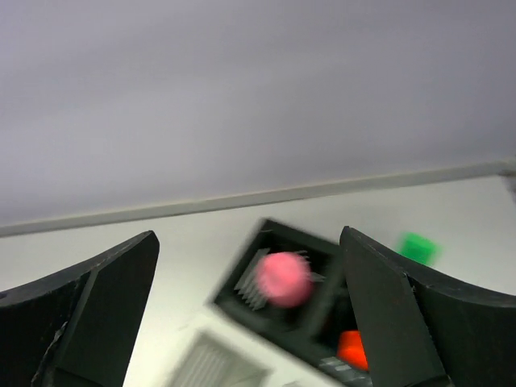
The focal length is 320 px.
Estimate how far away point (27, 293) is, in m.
0.077
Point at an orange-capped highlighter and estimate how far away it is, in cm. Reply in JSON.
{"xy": [351, 352], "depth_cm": 24.6}
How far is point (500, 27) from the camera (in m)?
0.331
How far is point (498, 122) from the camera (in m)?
0.423
